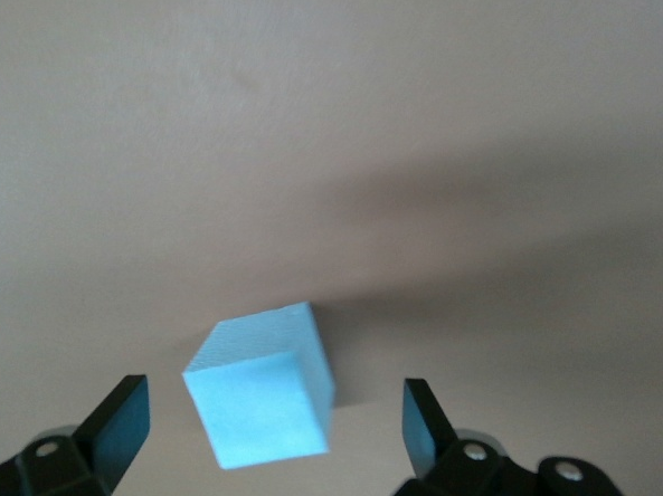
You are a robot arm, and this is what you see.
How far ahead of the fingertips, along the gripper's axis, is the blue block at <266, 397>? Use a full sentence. To be level with the blue block at <266, 397>, the gripper must still advance 4.1 cm.
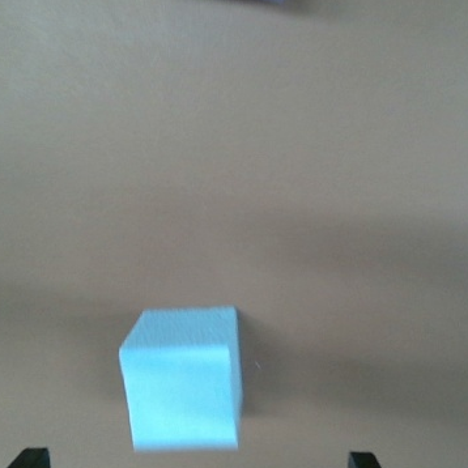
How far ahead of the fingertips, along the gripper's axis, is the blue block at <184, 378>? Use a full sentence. To be level with the blue block at <184, 378>, the gripper must still advance 9.3 cm.
